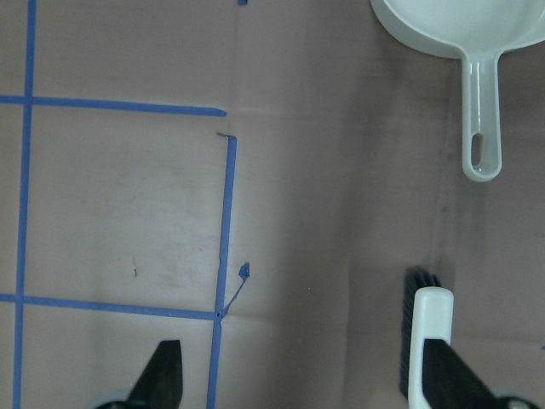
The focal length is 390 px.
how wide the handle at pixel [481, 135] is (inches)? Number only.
1.3
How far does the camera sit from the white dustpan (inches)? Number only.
17.0
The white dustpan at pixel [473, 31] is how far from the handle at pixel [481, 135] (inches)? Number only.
5.7
